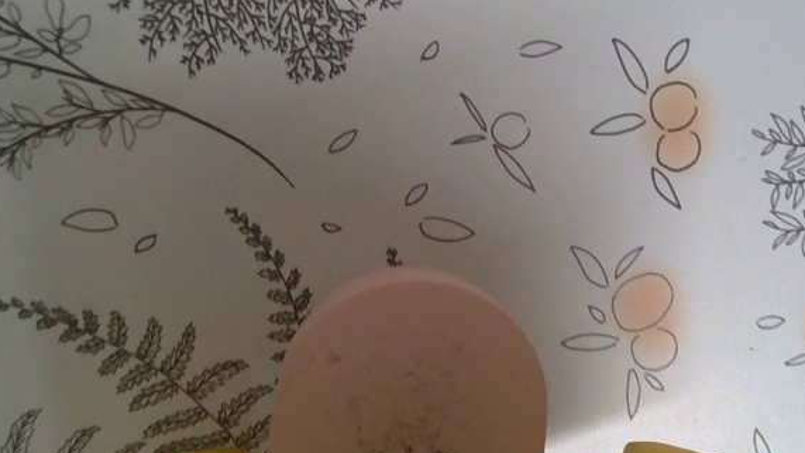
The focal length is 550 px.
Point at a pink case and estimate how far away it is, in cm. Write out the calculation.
Location: (406, 452)
Endpoints: (269, 436), (544, 436)
Span in the image = 544 - 269 = 275 px
Actual span ≈ 3.9 cm
Depth = focal length × actual span / span in the image = 550 × 3.9 / 275 = 7.8 cm
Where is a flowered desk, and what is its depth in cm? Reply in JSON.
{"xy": [392, 99], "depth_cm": 9.5}
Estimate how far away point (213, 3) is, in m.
0.089
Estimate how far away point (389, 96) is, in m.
0.095
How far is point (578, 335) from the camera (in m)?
0.105
